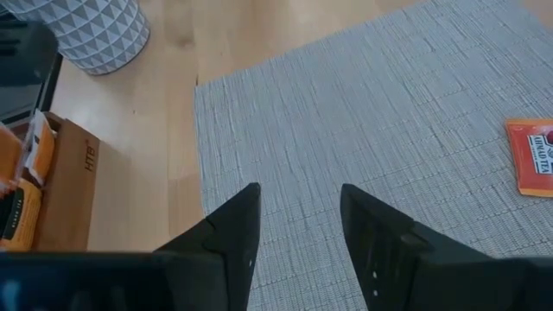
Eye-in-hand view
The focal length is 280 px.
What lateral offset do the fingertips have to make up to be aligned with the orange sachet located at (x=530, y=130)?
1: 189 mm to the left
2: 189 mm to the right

2

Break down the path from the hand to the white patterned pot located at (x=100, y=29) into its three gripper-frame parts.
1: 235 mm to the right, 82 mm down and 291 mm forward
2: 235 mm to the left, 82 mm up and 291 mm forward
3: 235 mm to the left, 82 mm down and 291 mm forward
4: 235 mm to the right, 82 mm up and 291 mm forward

2

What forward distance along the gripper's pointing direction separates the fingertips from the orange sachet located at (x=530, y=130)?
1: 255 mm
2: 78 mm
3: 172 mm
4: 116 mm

4

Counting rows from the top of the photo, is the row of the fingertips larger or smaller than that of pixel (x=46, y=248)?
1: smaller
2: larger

1

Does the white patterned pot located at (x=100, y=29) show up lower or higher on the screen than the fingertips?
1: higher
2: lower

1

